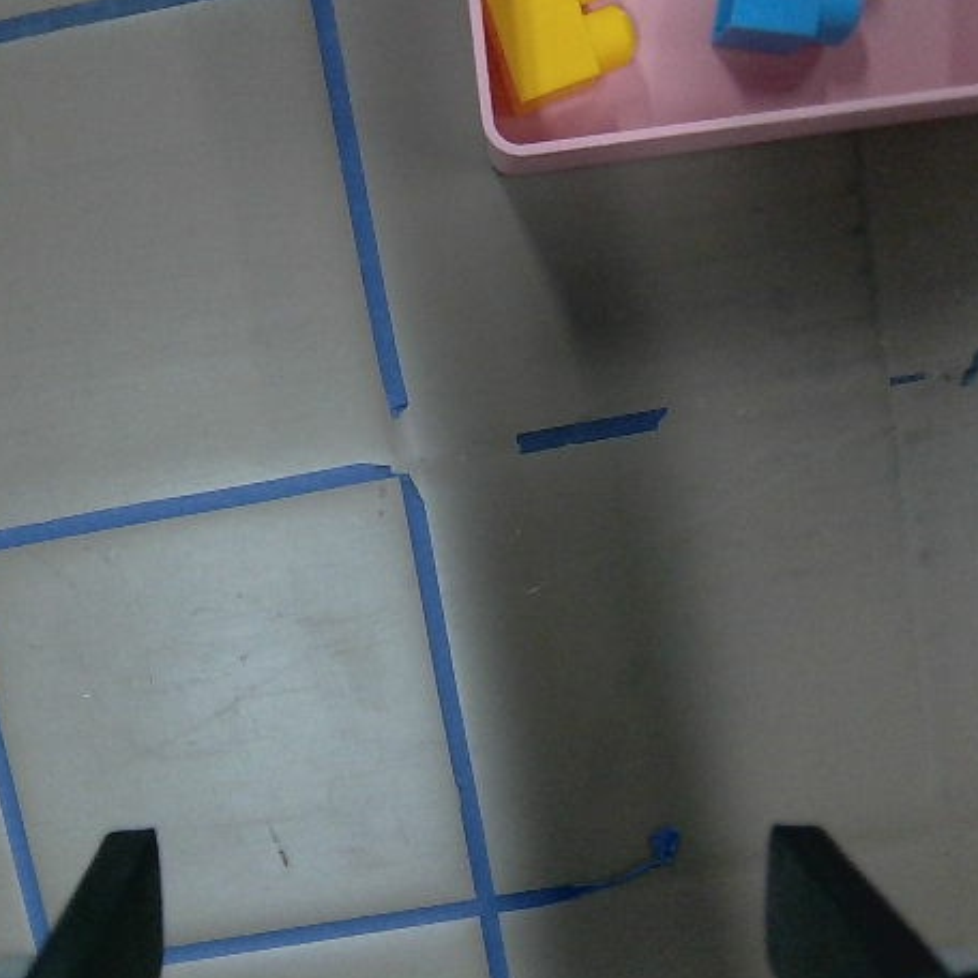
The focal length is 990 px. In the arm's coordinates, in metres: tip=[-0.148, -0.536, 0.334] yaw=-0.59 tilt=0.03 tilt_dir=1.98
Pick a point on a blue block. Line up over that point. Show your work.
Blue block: at (779, 7)
Where the gripper would land: (441, 532)
Gap right in the picture ≈ 0.149 m
Gap up in the picture ≈ 0.230 m
Picture right, in the arm's axes = (cos(yaw), sin(yaw)) = (cos(-0.59), sin(-0.59)) = (0.831, -0.556)
Picture up, in the arm's axes = (-sin(yaw), cos(yaw)) = (0.556, 0.831)
Move = gap right * picture right + gap up * picture up = 0.149 * (0.831, -0.556) + 0.230 * (0.556, 0.831) = (0.252, 0.108) m
Target = tip + move = (-0.148, -0.536) + (0.252, 0.108) = (0.104, -0.428) m
Length of the move = sqrt(0.252^2 + 0.108^2) = 0.274 m
Already lined up (within 0.02 m)? 0.274 >= 0.02, so no
